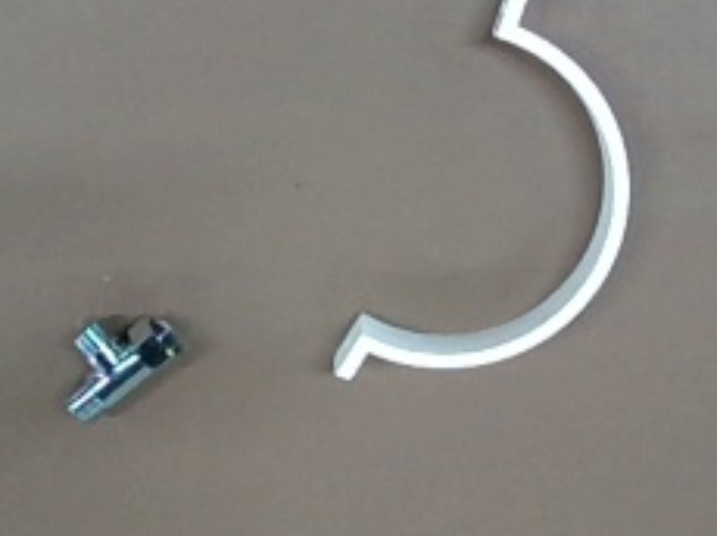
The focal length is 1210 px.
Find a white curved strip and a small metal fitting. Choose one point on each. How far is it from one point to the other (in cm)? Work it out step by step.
White curved strip: at (369, 338), depth ≈ 54.8 cm
Small metal fitting: at (126, 359), depth ≈ 55.0 cm
Offset across the image ≈ 11.1 cm
Depth offset = 55.0 - 54.8 = 0.2 cm
Straight-line distance = √(offset across the image² + depth offset²) = √(11.1² + 0.2²) = 11.1 cm
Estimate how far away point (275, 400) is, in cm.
57.0
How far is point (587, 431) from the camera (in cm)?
57.1
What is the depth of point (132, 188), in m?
0.552
